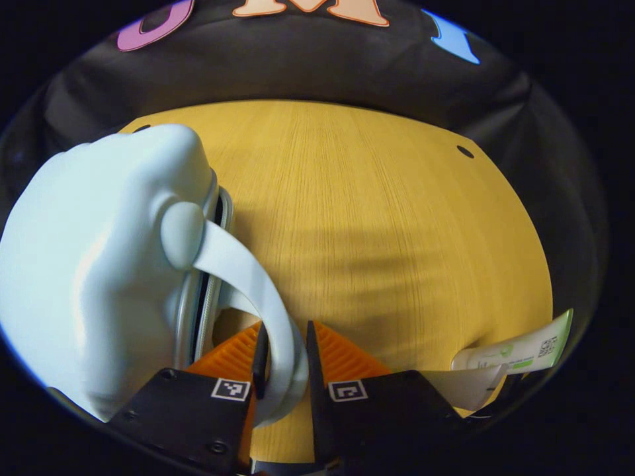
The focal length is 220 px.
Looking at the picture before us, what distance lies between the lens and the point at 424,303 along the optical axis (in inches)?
7.58

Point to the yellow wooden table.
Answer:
(383, 218)

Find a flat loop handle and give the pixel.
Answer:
(258, 297)

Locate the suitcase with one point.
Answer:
[92, 277]

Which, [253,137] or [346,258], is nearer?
[346,258]

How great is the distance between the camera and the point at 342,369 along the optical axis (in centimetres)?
8.0

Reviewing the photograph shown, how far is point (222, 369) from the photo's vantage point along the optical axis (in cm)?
7.1

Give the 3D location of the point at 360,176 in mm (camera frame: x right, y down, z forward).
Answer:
(61, -96, 278)

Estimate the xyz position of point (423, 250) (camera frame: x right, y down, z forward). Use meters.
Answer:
(0.126, 0.016, 0.227)

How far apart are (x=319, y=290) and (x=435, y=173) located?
30.1 centimetres

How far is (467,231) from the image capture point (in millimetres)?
254

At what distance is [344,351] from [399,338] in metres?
0.10

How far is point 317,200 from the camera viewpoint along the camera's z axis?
0.24 m

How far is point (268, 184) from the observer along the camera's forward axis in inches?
9.88

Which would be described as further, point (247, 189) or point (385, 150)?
point (385, 150)

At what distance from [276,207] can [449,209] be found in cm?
24.8

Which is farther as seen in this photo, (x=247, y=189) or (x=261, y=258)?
(x=247, y=189)

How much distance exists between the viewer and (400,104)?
16.45 inches

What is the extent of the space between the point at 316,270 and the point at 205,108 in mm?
518

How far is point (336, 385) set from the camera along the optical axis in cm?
6.3
